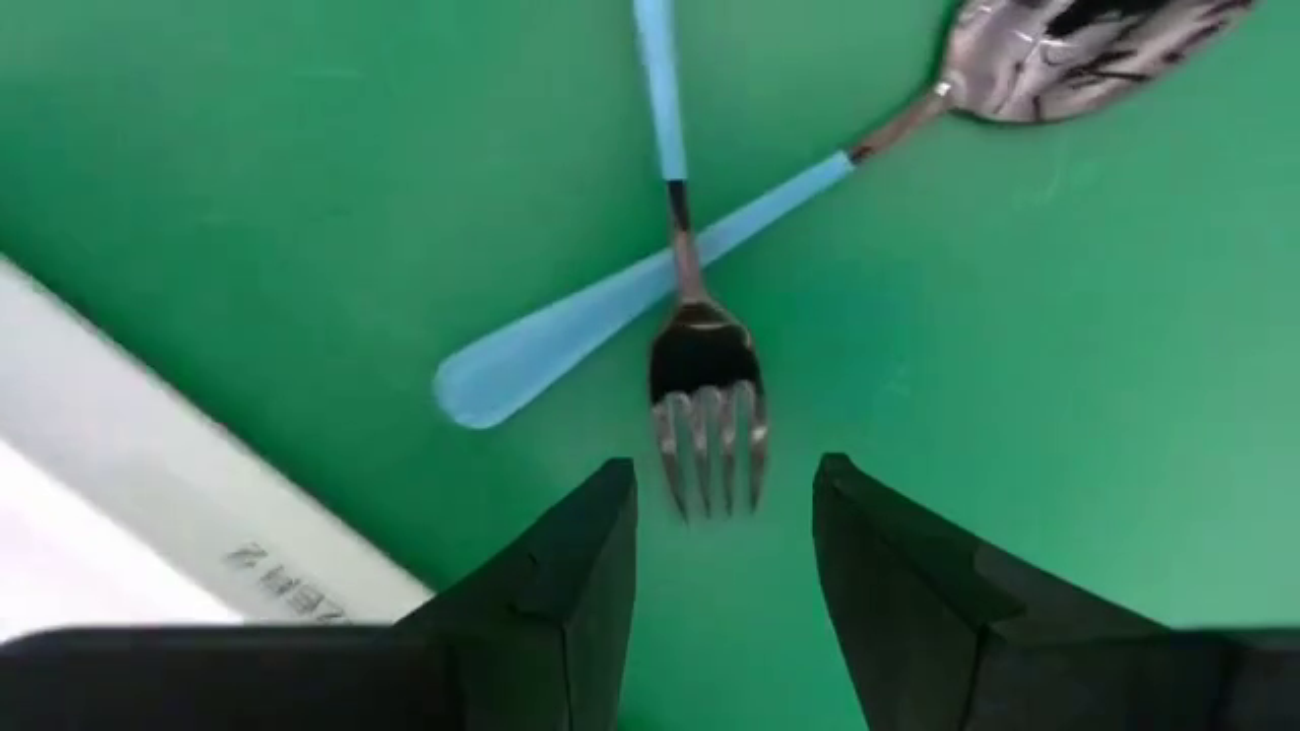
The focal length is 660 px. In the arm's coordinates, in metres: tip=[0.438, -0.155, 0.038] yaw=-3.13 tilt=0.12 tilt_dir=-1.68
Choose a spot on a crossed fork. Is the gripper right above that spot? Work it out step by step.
Crossed fork: pixel (701, 396)
Going straight down, the gripper lands at: (701, 426)
Offset right in the picture ~ -0.001 m
Offset up in the picture ~ 0.007 m
Picture right, in the arm's axes = (cos(yaw), sin(yaw)) = (cos(-3.13), sin(-3.13)) = (-1.000, -0.012)
Picture up, in the arm's axes = (-sin(yaw), cos(yaw)) = (0.012, -1.000)
Move = offset right * picture right + offset up * picture up = -0.001 * (-1.000, -0.012) + 0.007 * (0.012, -1.000) = (0.001, -0.007) m
Goal = tip + move = (0.438, -0.155) + (0.001, -0.007) = (0.439, -0.162) m
Length of the move = sqrt(0.001**2 + (-0.007)**2) = 0.007 m
Lined up (within 0.02 m)? 0.007 < 0.02, so yes
